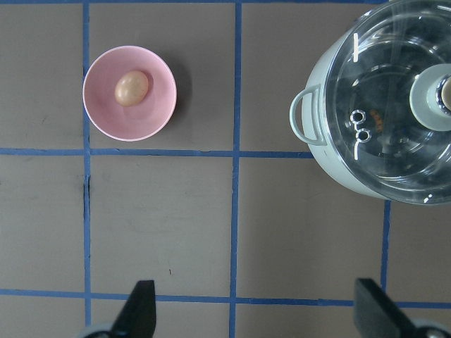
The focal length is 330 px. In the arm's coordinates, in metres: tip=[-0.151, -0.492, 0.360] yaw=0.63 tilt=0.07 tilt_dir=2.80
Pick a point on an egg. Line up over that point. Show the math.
Egg: pixel (132, 87)
Going straight down, the gripper lands at: (244, 195)
Offset right in the image ~ -0.170 m
Offset up in the image ~ 0.169 m
Image right, in the arm's axes = (cos(yaw), sin(yaw)) = (cos(0.63), sin(0.63)) = (0.808, 0.589)
Image up, in the arm's axes = (-sin(yaw), cos(yaw)) = (-0.589, 0.808)
Move = offset right * image right + offset up * image up = -0.170 * (0.808, 0.589) + 0.169 * (-0.589, 0.808) = (-0.237, 0.036) m
New position = tip + move = (-0.151, -0.492) + (-0.237, 0.036) = (-0.388, -0.456) m
Distance to move = sqrt((-0.237)**2 + 0.036**2) = 0.240 m
Lined up before moving (within 0.02 m)? 0.240 >= 0.02, so no
